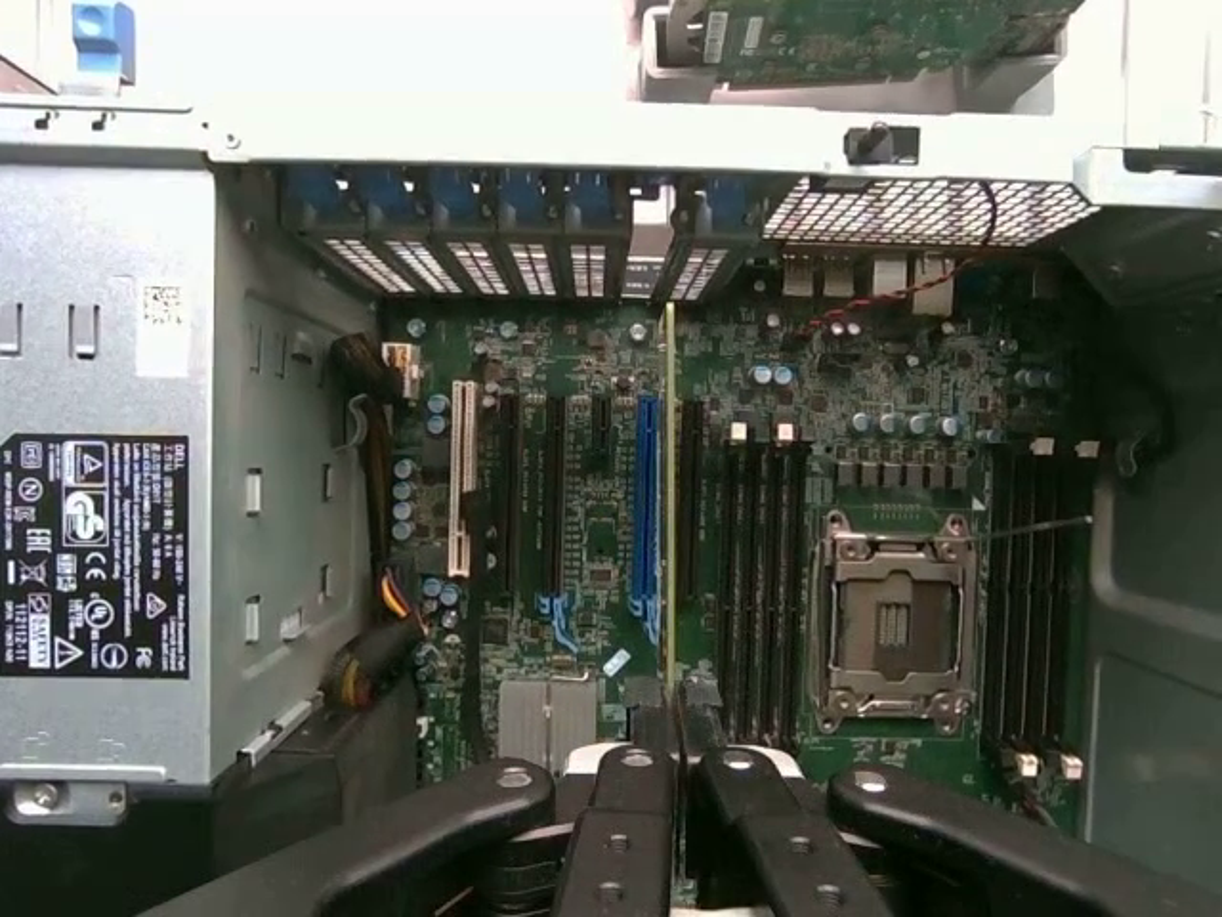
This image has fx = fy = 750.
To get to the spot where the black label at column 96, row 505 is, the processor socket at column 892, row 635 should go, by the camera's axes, 26 cm left, 7 cm up and 15 cm back.
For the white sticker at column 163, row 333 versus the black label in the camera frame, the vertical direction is up.
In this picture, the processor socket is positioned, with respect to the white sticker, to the right.
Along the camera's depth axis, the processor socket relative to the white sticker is farther.
